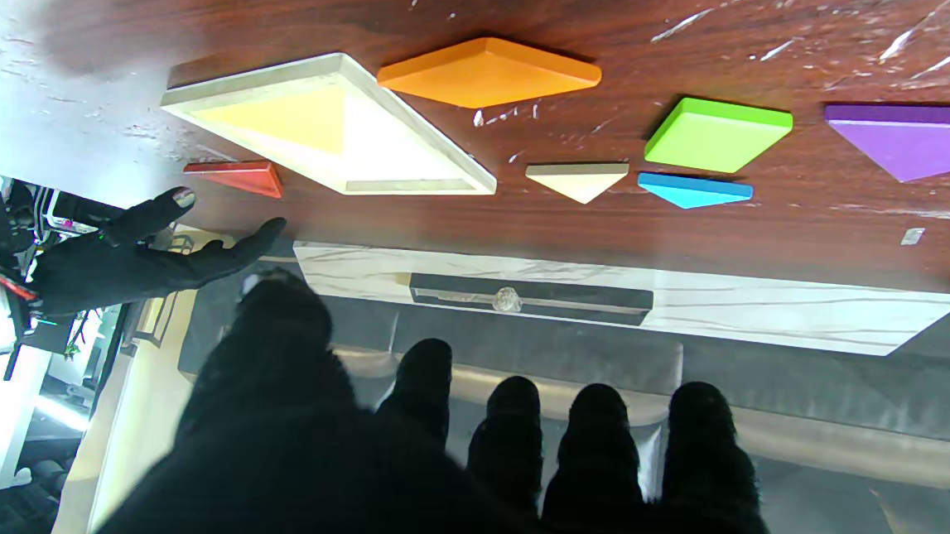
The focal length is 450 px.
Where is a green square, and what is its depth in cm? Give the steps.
Pixel: (716, 133)
Edges: (658, 127), (772, 144)
Apparent span = √((772 − 658)² + (144 − 127)²) = 115 px
Actual span ≈ 5.1 cm
Depth = focal length × actual span / apparent span = 450 × 5.1 / 115 = 20.0 cm
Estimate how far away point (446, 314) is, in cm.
71.3
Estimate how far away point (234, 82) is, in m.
0.23
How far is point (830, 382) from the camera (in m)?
0.51
